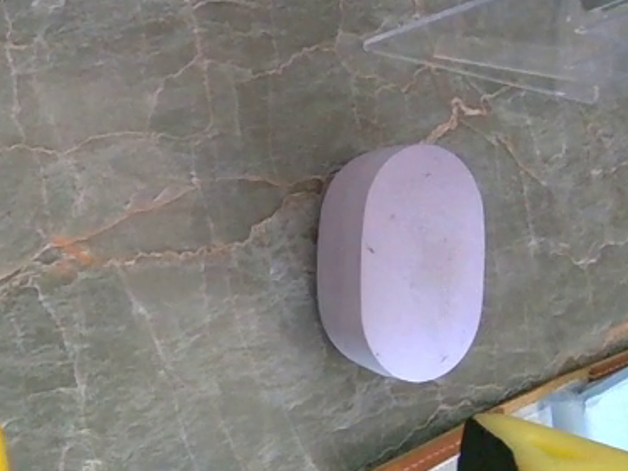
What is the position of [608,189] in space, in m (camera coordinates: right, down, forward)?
(0.103, -0.016, 0.248)

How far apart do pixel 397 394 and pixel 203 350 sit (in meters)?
0.064

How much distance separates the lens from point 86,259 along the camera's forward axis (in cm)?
14.7

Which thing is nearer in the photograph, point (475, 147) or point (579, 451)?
point (579, 451)

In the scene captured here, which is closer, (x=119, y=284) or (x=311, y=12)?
(x=119, y=284)

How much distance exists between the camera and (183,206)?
16.0 centimetres

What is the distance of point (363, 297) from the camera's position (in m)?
0.160

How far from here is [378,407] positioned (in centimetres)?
19.5

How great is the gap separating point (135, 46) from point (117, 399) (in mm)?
83

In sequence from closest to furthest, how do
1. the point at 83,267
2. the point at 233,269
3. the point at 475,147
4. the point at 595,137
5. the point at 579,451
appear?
the point at 579,451 < the point at 83,267 < the point at 233,269 < the point at 475,147 < the point at 595,137

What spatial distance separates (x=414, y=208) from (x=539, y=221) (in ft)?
0.263

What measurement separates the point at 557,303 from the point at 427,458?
75mm

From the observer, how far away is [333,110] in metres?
0.183

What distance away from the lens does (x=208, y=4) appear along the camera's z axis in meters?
0.161

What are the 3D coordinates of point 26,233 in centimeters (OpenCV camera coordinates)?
(-6.3, 0.0, 14.0)

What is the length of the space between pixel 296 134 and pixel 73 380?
0.084 m

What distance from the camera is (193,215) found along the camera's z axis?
161 millimetres

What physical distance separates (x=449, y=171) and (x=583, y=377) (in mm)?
107

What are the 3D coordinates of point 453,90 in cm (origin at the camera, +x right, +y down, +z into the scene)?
(4.2, -4.4, 20.7)

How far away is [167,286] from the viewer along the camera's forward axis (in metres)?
0.159

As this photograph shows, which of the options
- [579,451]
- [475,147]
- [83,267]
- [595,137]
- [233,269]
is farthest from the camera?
[595,137]

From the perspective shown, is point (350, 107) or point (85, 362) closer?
point (85, 362)

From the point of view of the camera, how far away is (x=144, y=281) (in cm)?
15.5
